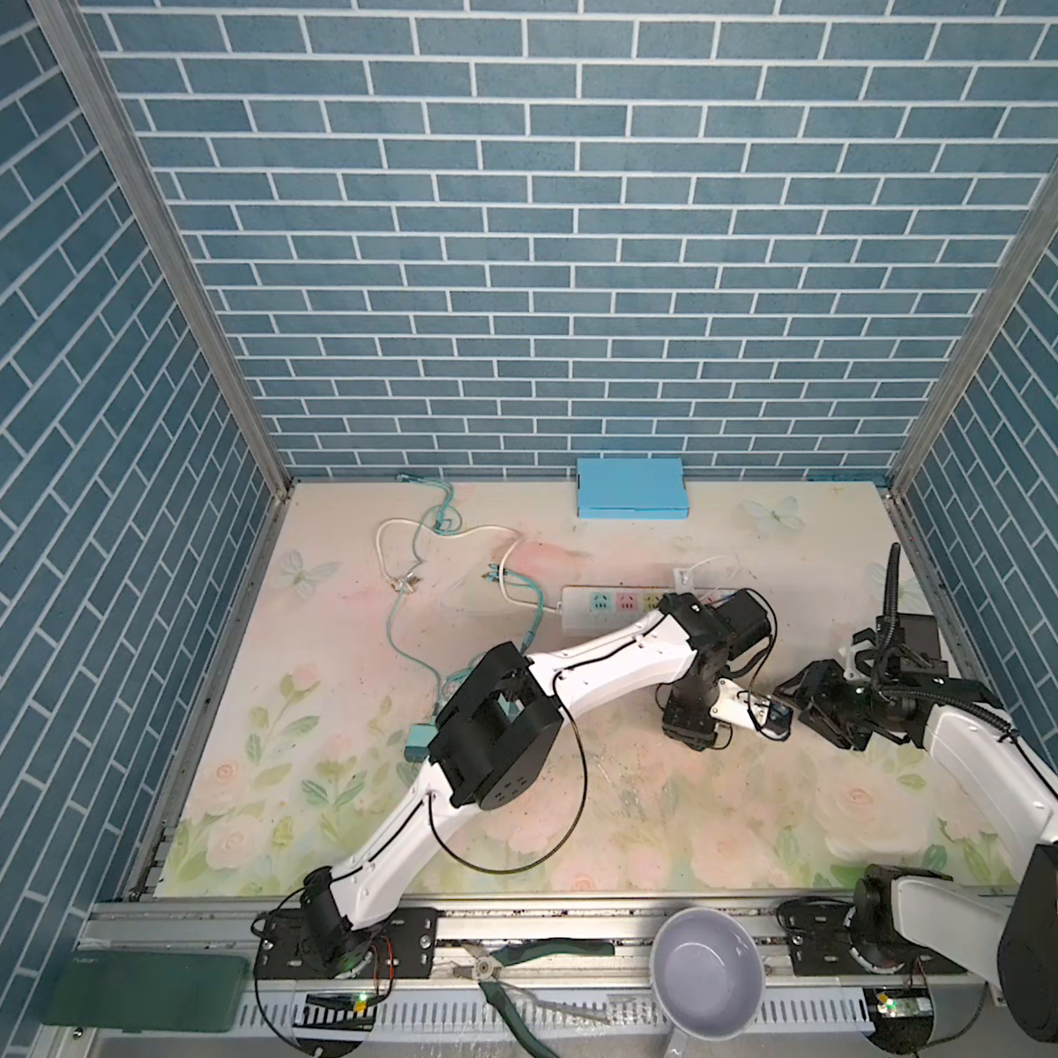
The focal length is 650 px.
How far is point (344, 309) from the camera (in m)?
1.006
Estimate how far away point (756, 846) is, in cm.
82.7
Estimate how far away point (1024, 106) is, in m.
0.801
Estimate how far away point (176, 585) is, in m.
0.944
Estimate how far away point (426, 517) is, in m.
1.180
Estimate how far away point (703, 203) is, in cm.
88.4
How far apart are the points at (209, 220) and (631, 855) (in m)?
1.020
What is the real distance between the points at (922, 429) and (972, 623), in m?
0.355
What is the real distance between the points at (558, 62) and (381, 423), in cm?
63.5
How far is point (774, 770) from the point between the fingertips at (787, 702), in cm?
9.9
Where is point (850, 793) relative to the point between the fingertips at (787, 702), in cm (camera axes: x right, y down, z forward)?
8.3, 12.2, -0.4
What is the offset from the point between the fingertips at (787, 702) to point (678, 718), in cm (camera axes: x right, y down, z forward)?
-15.9, 0.4, -6.8
